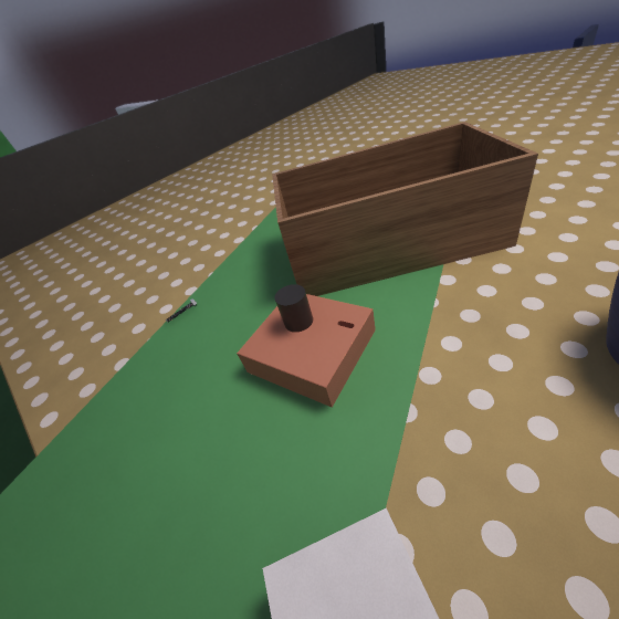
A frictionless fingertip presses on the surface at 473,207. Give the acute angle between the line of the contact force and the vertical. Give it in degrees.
90
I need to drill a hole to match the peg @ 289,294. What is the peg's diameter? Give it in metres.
0.025
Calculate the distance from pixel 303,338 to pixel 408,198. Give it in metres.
0.148
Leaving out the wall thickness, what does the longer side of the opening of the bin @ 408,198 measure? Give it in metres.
0.210
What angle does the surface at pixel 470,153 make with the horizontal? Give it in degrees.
90
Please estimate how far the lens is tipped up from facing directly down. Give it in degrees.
49
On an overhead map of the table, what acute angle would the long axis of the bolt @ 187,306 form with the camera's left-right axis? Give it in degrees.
44
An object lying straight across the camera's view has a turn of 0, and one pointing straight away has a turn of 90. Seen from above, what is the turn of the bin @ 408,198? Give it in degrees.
7
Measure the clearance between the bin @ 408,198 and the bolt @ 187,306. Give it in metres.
0.116
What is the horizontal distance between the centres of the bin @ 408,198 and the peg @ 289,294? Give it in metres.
0.164
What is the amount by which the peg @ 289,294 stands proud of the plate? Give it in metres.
0.030
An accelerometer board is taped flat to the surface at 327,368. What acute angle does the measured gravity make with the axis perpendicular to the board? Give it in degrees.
1
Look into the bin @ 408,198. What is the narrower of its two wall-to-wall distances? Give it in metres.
0.114
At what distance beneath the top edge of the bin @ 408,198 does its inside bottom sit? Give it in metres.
0.084
